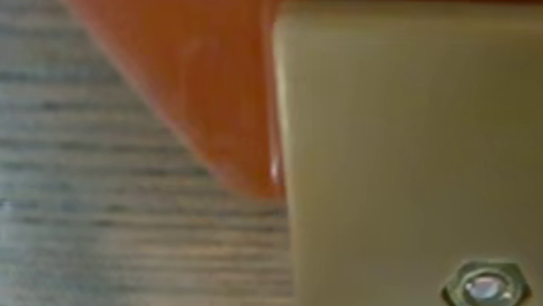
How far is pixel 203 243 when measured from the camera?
80 mm

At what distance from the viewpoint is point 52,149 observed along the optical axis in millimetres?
77

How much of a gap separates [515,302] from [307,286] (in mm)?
18

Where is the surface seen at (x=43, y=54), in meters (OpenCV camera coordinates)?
(-0.022, -0.009, 0.072)

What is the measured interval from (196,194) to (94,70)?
16 mm

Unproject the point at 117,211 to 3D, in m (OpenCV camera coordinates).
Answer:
(-0.017, 0.007, 0.080)

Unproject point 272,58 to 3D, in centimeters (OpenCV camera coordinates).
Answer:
(0.0, -0.7, 5.2)

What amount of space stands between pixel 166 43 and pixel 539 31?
28 millimetres

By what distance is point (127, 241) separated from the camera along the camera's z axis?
82 millimetres

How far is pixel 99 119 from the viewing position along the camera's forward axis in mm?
74

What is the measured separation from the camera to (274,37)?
48 mm

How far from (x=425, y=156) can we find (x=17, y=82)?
0.045m

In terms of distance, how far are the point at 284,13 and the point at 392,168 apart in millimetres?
14

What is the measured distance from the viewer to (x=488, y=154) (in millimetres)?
48

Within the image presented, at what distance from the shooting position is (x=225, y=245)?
7.9 centimetres

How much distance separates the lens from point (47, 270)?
8.6cm

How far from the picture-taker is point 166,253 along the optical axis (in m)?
0.082
